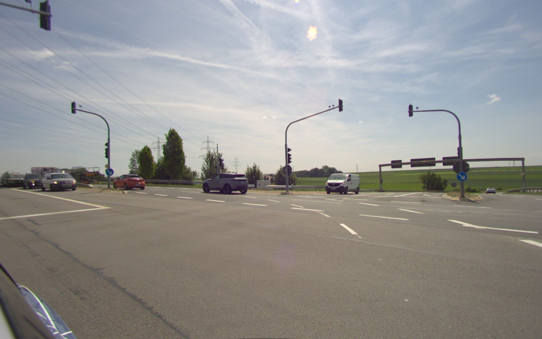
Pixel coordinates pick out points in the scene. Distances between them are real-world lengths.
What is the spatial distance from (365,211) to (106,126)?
20.9 m

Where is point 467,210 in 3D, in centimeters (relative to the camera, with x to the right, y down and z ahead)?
(857, 176, 1204)

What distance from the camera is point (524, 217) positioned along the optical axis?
9888 millimetres

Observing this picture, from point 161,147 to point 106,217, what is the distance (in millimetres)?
38905

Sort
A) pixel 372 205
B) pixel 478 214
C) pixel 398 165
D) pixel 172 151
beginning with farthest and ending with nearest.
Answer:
pixel 398 165, pixel 172 151, pixel 372 205, pixel 478 214

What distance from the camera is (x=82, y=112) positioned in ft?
70.4

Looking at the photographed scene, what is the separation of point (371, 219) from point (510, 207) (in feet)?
33.4

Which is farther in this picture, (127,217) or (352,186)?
(352,186)

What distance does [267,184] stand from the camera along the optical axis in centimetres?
4052

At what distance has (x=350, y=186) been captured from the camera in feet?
85.7

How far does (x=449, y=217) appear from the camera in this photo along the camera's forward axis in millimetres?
9660

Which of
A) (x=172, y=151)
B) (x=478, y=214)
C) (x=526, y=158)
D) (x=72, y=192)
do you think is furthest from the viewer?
(x=526, y=158)

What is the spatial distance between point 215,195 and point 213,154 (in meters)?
22.1

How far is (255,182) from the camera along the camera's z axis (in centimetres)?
2119

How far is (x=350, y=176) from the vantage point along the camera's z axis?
26.5 metres

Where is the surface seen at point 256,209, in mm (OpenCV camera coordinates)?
(-436, 1683, 12009)

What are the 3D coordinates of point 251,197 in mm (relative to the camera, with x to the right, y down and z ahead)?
(-1114, 1975, 20154)

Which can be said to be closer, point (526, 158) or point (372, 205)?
point (372, 205)

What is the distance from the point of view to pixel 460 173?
727 inches

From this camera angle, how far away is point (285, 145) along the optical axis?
23142mm

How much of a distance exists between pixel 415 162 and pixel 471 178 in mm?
47448

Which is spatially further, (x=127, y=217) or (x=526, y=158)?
(x=526, y=158)

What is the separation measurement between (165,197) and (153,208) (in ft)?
19.3
